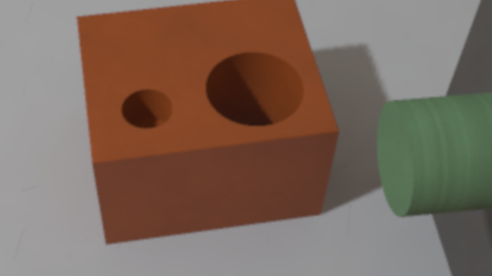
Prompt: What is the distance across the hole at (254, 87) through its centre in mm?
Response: 44

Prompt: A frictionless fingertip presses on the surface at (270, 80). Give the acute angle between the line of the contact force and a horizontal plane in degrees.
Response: 0

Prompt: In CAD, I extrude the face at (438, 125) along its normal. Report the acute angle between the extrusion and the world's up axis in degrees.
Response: 6

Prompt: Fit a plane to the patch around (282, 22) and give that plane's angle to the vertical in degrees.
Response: 90

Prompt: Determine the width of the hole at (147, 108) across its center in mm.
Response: 22

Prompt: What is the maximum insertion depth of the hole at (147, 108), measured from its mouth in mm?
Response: 20

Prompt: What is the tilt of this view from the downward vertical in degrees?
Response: 38

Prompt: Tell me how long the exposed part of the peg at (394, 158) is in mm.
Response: 64

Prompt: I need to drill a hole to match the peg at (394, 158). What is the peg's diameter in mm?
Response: 35

